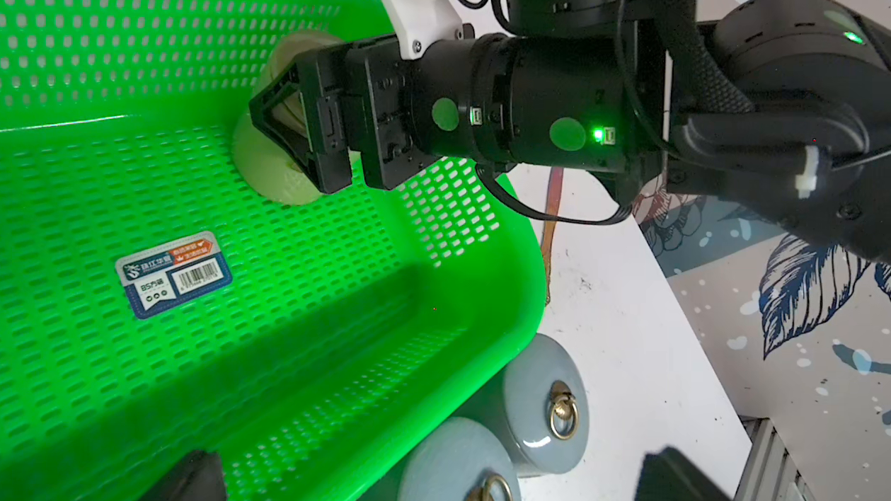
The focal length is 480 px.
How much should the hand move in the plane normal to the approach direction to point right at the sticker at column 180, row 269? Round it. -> The sideways and vertical offset from the gripper's axis to the sticker at column 180, row 269 is 6 inches left and 3 inches down.
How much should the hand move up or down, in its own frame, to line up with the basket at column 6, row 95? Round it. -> The TCP, moving up or down in the end effector's frame to center on the basket at column 6, row 95, needs to go 1 inch up.
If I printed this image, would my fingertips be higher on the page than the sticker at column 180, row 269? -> No.
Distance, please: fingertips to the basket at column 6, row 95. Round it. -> Distance from the claw tips to the basket at column 6, row 95 is estimated at 11 inches.
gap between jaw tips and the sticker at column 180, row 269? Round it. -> The separation between the fingertips and the sticker at column 180, row 269 measures 9 inches.
